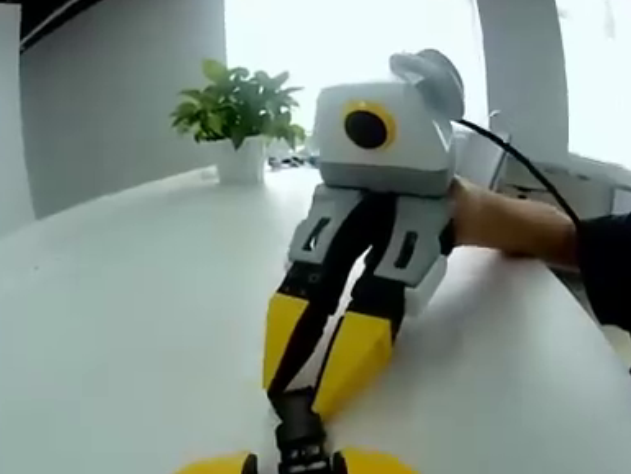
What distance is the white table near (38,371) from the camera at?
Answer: 169 mm
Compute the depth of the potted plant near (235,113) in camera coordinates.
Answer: 835 mm
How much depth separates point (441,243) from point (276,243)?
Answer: 226 mm
